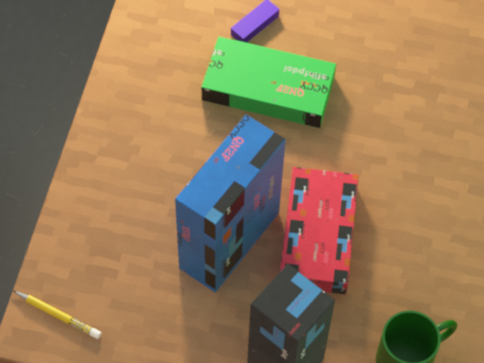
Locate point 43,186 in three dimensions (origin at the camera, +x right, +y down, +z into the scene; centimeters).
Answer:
(-43.3, 1.1, 295.1)

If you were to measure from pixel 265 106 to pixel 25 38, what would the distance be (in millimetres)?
1305

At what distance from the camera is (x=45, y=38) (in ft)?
10.288

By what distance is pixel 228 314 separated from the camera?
6.028ft

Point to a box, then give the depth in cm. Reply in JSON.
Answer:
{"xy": [290, 321], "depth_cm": 161.6}

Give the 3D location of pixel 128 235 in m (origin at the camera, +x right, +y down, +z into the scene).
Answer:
(-0.158, 0.076, 1.892)

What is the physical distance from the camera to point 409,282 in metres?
1.865

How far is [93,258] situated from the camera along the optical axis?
187.4cm

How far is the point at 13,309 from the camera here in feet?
6.023

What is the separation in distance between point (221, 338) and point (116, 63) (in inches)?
18.41

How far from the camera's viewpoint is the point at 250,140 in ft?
5.667

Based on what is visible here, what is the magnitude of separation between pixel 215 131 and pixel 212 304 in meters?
0.274

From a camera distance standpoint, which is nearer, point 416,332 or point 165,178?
point 416,332

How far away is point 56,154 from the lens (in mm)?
2989

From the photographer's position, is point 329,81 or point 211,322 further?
point 329,81

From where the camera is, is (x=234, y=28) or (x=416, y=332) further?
(x=234, y=28)

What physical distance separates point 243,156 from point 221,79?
0.935 ft

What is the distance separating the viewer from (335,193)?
188.6 cm
